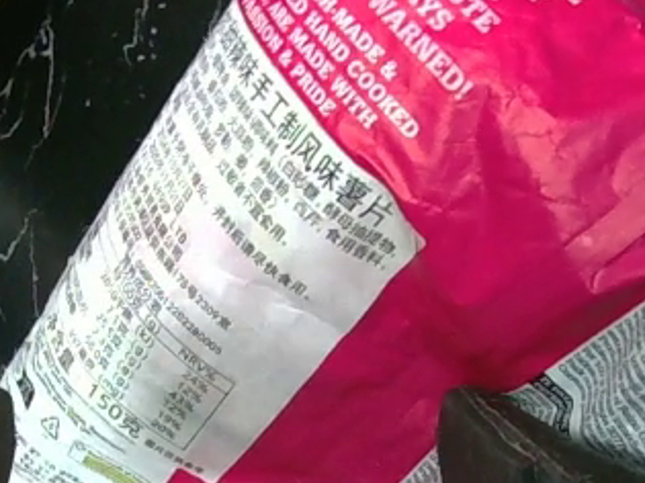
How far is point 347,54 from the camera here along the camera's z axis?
0.463ft

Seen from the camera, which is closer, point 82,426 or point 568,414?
point 568,414

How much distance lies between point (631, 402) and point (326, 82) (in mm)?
72

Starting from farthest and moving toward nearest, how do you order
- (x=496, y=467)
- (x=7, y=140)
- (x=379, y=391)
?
(x=7, y=140) > (x=379, y=391) > (x=496, y=467)

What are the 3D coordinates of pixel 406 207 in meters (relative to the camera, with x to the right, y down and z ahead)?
(0.014, -0.005, 0.135)

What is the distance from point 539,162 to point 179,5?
0.480ft

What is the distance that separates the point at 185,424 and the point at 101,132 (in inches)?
5.05

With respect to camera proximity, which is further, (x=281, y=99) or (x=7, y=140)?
(x=7, y=140)

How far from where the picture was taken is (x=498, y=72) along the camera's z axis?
5.02 inches

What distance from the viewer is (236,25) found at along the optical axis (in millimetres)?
156

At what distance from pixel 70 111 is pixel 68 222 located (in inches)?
1.46

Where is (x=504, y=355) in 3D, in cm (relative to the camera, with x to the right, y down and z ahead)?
(2.9, 1.8, 13.0)

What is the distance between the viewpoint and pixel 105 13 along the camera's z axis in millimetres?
259

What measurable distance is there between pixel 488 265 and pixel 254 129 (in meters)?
0.051

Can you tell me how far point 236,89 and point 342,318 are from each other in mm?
48

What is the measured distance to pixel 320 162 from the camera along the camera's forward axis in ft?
0.466

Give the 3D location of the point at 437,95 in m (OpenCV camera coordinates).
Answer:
(0.018, -0.023, 0.132)

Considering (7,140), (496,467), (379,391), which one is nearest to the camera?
(496,467)

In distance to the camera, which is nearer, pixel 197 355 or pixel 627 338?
pixel 627 338

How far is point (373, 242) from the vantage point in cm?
13.8

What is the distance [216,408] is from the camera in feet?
0.518

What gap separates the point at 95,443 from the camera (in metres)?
0.175

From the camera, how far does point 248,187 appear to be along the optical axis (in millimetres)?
150
